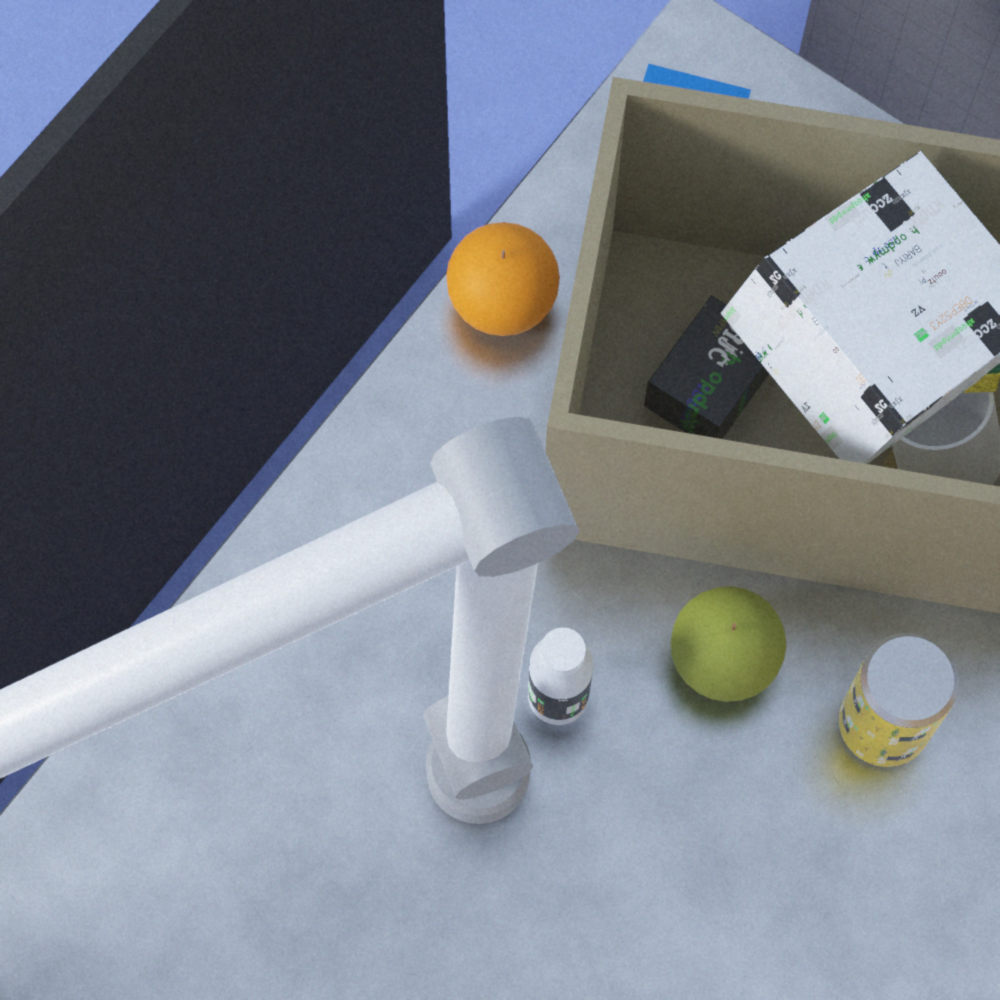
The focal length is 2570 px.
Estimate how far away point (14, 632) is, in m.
2.412
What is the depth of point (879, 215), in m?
1.707
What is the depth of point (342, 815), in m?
1.812
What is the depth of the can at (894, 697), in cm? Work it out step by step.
Real size ≈ 6.4 cm
Opposite edges: (855, 677), (941, 722)
Size in the image = √((941 - 855)² + (722 - 677)²) = 97 px
Depth = focal length · real size / size in the image = 2570 · 6.4 / 97 = 169.6 cm
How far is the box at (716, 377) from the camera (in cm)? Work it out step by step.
Real size ≈ 6.7 cm
Opposite edges: (673, 347), (748, 400)
Size in the image = √((748 - 673)² + (400 - 347)²) = 92 px
Depth = focal length · real size / size in the image = 2570 · 6.7 / 92 = 187.2 cm
